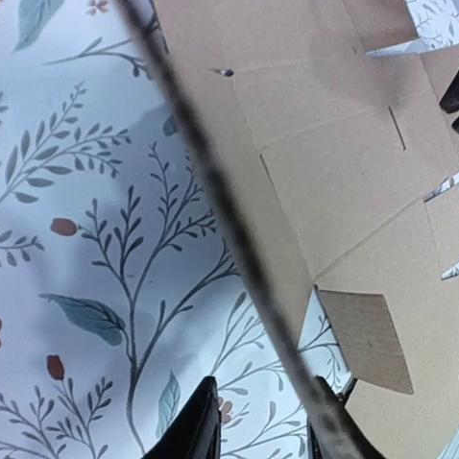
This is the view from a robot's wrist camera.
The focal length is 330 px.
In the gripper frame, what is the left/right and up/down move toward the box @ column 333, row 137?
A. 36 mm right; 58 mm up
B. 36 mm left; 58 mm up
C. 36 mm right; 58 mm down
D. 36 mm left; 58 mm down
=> A
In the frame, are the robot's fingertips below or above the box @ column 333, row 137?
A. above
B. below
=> B
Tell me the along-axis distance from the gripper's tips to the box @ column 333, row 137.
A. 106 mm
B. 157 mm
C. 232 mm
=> A
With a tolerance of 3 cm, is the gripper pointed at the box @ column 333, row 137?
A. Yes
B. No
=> B
